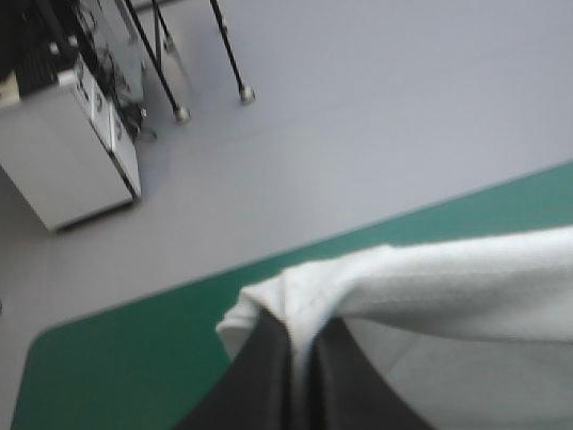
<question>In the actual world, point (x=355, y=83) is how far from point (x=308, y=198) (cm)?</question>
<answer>~85.4 cm</answer>
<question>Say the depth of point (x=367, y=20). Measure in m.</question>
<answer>I'd say 3.126 m.</answer>
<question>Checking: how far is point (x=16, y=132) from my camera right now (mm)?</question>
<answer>2030 mm, roughly.</answer>
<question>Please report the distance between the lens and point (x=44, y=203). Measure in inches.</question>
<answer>I'd say 89.1 in.</answer>
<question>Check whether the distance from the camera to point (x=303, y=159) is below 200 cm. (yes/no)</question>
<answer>no</answer>
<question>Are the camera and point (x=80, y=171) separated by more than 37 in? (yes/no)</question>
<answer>yes</answer>
